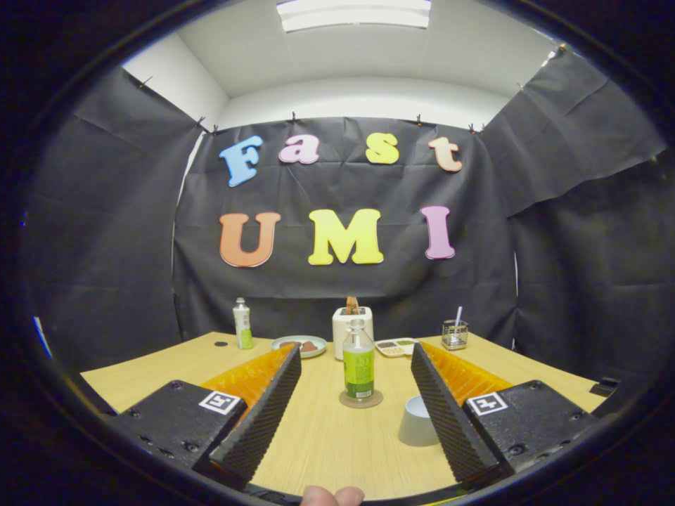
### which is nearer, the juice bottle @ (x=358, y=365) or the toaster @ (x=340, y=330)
Looks like the juice bottle.

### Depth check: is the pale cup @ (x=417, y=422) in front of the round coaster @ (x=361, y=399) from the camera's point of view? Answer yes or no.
yes

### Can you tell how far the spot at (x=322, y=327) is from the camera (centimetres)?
Somewhere near 90.7 centimetres.

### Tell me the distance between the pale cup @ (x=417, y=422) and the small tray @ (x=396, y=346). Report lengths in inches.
My estimate is 19.5 inches.

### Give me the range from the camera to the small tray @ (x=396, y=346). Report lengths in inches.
Its depth is about 26.4 inches.

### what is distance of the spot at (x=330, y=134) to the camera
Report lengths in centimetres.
107.9 centimetres or so.

